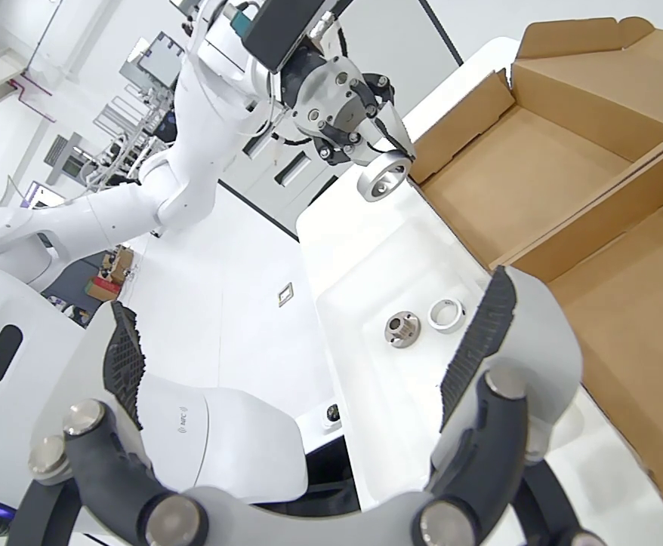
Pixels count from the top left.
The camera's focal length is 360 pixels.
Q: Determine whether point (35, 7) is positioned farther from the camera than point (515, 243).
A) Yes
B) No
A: A) Yes
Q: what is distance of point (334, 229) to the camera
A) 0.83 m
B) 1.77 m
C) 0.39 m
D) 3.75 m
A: A) 0.83 m
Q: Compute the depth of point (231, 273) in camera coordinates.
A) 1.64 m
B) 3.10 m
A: B) 3.10 m
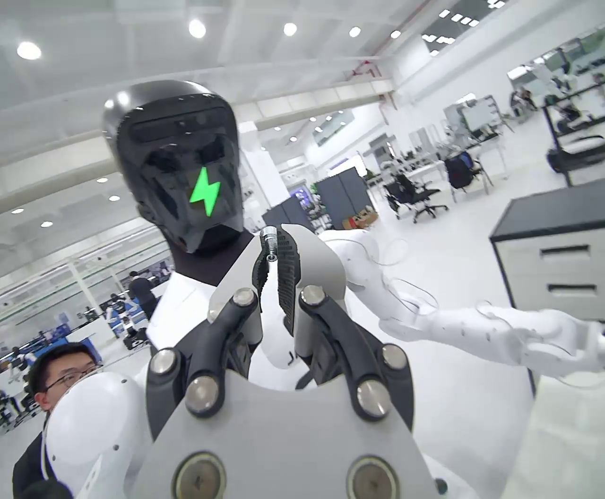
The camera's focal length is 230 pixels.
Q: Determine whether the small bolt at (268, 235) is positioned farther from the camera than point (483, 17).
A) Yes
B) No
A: B) No
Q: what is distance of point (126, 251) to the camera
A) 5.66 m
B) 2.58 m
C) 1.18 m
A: A) 5.66 m
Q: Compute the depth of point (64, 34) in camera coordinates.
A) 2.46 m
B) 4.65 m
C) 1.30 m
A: A) 2.46 m
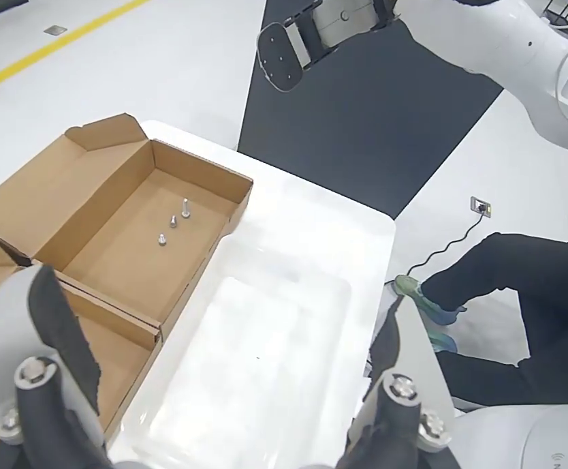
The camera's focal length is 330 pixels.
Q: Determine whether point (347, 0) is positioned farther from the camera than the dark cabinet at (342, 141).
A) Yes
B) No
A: B) No
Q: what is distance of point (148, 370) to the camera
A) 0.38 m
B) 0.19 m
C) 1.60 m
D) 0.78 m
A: A) 0.38 m
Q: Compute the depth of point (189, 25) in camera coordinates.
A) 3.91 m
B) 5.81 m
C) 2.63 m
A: C) 2.63 m
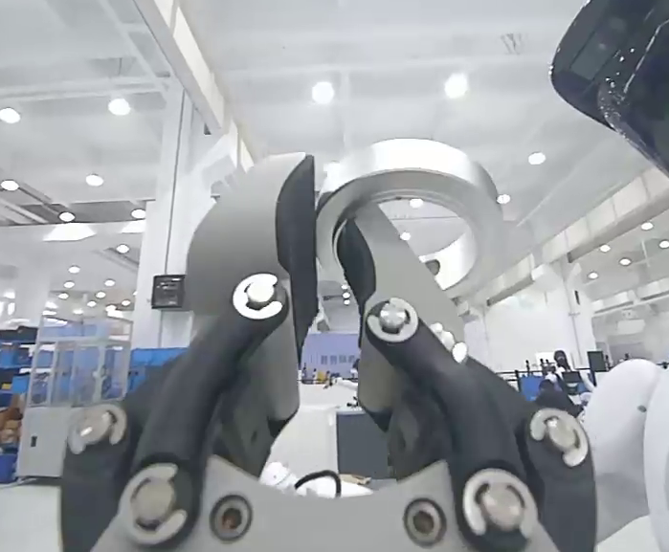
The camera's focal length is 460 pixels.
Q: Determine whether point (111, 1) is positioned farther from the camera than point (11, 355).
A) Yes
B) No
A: B) No
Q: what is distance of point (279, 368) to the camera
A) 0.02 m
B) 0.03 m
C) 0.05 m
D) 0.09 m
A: D) 0.09 m
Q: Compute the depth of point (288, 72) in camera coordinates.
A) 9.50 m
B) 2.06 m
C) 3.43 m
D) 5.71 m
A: D) 5.71 m
